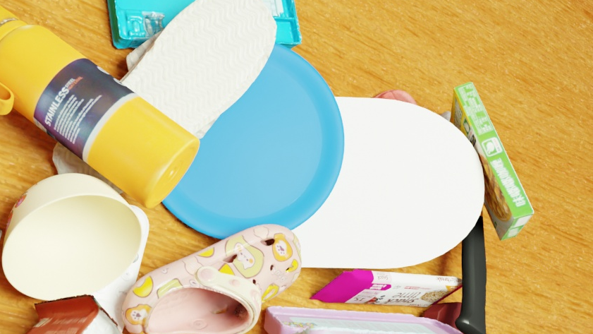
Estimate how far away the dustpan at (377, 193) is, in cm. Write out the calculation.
Endpoints: (293, 229), (472, 228)
Real span ≈ 20.9 cm
Span in pixels = √((472 − 293)² + (229 − 228)²) = 179 px
Focal length ≈ 650 px
Distance = focal length × real span / span in pixels = 650 × 20.9 / 179 = 75.9 cm
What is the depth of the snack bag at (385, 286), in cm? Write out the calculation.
Endpoints: (311, 297), (461, 281)
Real span ≈ 17.6 cm
Span in pixels = √((461 − 311)² + (297 − 281)²) = 151 px
Distance = focal length × real span / span in pixels = 650 × 17.6 / 151 = 75.8 cm
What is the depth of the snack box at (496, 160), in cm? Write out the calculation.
Endpoints: (455, 86), (520, 231)
Real span ≈ 19.3 cm
Span in pixels = √((520 − 455)² + (231 − 86)²) = 159 px
Distance = focal length × real span / span in pixels = 650 × 19.3 / 159 = 78.9 cm
